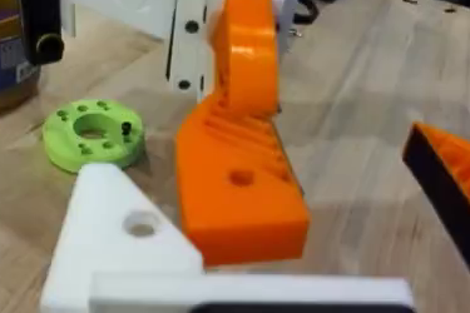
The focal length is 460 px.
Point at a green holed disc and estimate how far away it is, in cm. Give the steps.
Location: (94, 127)
Endpoints: (44, 139), (143, 129)
Size in pixels = √((143 - 44)² + (139 - 129)²) = 100 px
Real size ≈ 8.4 cm
Distance from the camera = focal length × real size / size in pixels = 460 × 8.4 / 100 = 38.6 cm
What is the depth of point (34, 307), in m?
0.289
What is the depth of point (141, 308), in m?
0.101
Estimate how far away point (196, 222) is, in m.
0.135
